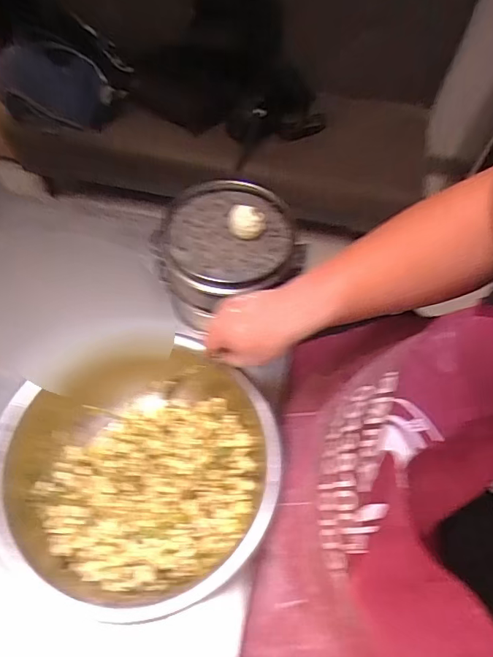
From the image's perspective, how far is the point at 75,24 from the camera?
190.0 cm

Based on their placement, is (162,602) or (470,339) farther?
(162,602)

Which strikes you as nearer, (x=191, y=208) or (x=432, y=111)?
(x=191, y=208)

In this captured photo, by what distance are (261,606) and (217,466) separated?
0.168 meters

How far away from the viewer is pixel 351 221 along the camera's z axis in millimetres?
1736

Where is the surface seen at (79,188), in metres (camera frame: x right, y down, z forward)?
(-0.758, -0.625, 2.073)

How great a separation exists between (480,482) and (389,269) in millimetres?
240

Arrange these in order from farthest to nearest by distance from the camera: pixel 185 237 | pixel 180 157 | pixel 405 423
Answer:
pixel 180 157
pixel 185 237
pixel 405 423

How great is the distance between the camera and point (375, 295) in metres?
0.435

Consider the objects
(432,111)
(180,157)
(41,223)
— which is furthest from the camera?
(432,111)

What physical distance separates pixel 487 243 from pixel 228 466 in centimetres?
36.4

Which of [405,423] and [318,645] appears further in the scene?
[318,645]

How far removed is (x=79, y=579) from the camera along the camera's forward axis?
468mm

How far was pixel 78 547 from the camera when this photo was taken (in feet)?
1.616

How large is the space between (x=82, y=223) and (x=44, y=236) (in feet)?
0.265

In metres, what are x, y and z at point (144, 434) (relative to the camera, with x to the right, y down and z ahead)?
(-0.134, 0.141, 0.580)

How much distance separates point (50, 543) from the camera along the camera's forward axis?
50.0cm

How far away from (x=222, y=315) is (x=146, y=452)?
0.715ft

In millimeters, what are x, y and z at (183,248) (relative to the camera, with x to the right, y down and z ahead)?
(-88, -110, 639)

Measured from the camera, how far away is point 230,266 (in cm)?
62.7

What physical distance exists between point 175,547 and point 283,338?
264mm

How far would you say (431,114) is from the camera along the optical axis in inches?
75.61

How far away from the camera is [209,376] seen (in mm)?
598
